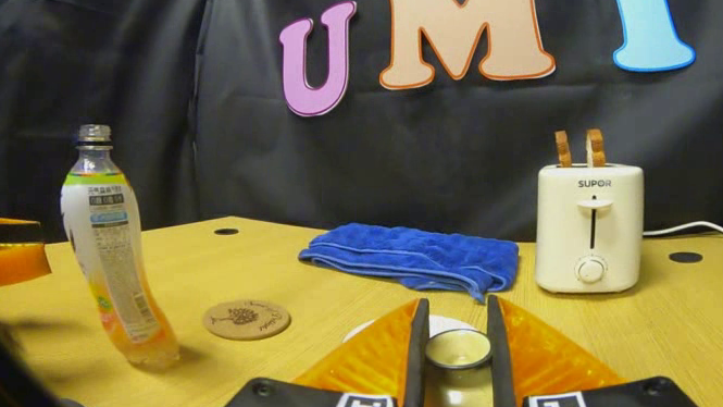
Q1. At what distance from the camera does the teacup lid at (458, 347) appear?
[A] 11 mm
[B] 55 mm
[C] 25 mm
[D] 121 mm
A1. [D]

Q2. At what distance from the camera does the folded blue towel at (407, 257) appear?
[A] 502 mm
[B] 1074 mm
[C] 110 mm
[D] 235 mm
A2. [A]

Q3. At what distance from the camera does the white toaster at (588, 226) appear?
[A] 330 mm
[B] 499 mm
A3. [A]

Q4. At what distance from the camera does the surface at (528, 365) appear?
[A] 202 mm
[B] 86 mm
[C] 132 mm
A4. [B]

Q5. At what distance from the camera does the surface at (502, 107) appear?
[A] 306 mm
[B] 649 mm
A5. [B]

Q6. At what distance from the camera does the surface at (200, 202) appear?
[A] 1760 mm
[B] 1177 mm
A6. [B]

